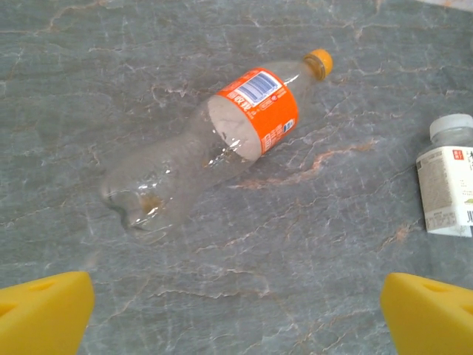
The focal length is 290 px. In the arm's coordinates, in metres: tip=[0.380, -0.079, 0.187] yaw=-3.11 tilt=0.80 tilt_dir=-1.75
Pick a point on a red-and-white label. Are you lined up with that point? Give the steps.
Red-and-white label: pixel (260, 94)
Going straight down, the gripper lands at: (199, 280)
Offset right in the picture ≈ 0.042 m
Offset up in the picture ≈ 0.146 m
Picture right, in the arm's axes = (cos(yaw), sin(yaw)) = (cos(-3.11), sin(-3.11)) = (-1.000, -0.032)
Picture up, in the arm's axes = (-sin(yaw), cos(yaw)) = (0.032, -1.000)
Move = offset right × picture right + offset up × picture up = 0.042 × (-1.000, -0.032) + 0.146 × (0.032, -1.000) = (-0.037, -0.147) m
Goal = tip + move = (0.380, -0.079) + (-0.037, -0.147) = (0.343, -0.226) m
Distance to move = √((-0.037)² + (-0.147)²) = 0.152 m
Lined up (within 0.02 m)? 0.152 ≥ 0.02, so no
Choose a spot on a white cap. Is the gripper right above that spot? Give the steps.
White cap: pixel (457, 120)
Going straight down, the gripper lands at: (199, 280)
Offset right in the picture ≈ 0.264 m
Offset up in the picture ≈ 0.156 m
Picture right, in the arm's axes = (cos(yaw), sin(yaw)) = (cos(-3.11), sin(-3.11)) = (-1.000, -0.032)
Picture up, in the arm's axes = (-sin(yaw), cos(yaw)) = (0.032, -1.000)
Move = offset right × picture right + offset up × picture up = 0.264 × (-1.000, -0.032) + 0.156 × (0.032, -1.000) = (-0.259, -0.164) m
Goal = tip + move = (0.380, -0.079) + (-0.259, -0.164) = (0.121, -0.243) m
Distance to move = √((-0.259)² + (-0.164)²) = 0.307 m
Lined up (within 0.02 m)? 0.307 ≥ 0.02, so no
